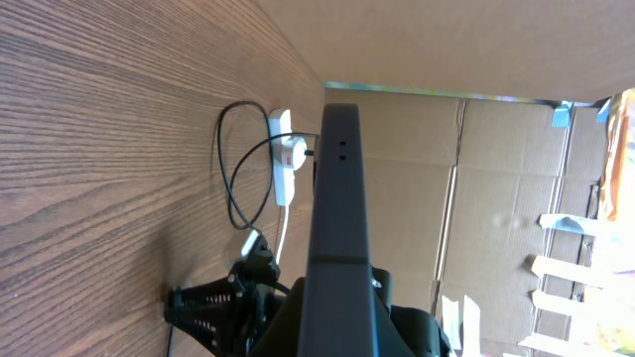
which one closer to camera, the phone located at (337, 188) or the spot at pixel (567, 303)?
A. the phone located at (337, 188) B. the spot at pixel (567, 303)
Answer: A
What's the camera's distance to the spot at pixel (604, 232)?
A. 61.0 cm B. 97.2 cm
Answer: B
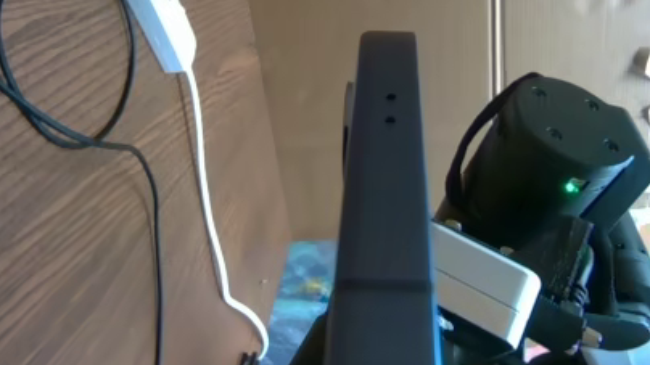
which one closer to camera, the spot at pixel (227, 320) or the spot at pixel (169, 182)?
A. the spot at pixel (227, 320) B. the spot at pixel (169, 182)
Answer: B
What's the camera's distance to the socket located at (169, 28)?
A. 78.5 cm B. 52.8 cm
Answer: B
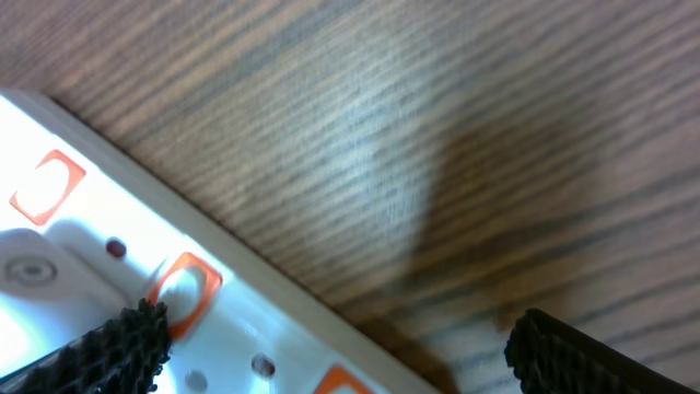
which one closer to camera, the orange-red switch located at (184, 290) or the spot at pixel (79, 108)?
A. the orange-red switch located at (184, 290) B. the spot at pixel (79, 108)
Answer: A
What's the camera's distance to the spot at pixel (678, 137)?
A. 9.3 cm B. 5.6 cm
Answer: A
